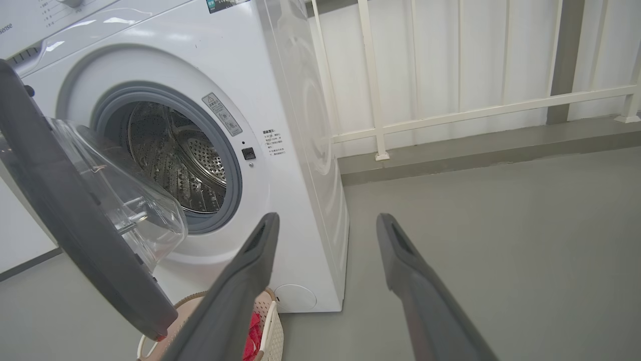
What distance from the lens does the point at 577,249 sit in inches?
23.38

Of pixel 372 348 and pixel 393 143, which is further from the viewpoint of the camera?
pixel 393 143

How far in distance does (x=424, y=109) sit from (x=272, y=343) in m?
1.148

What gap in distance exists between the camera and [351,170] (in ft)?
3.926

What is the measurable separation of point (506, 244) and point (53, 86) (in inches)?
43.91

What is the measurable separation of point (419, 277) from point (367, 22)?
1136 millimetres

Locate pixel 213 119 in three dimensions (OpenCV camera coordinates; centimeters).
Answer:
(-19.3, -11.0, 43.4)

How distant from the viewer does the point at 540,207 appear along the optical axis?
0.775 m

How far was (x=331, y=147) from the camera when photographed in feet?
2.473

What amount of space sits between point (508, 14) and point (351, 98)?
71.9cm

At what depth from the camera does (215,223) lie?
1.799 feet

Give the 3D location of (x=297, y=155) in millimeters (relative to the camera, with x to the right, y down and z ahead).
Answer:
(-42, -45, 432)

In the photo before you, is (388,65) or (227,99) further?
(388,65)

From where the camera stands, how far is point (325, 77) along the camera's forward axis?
1.132 metres

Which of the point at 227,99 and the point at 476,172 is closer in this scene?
the point at 227,99

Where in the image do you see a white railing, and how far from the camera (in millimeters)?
[450,115], 1165 millimeters

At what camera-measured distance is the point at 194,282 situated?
607 millimetres

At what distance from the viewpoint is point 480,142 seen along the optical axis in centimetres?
118.2
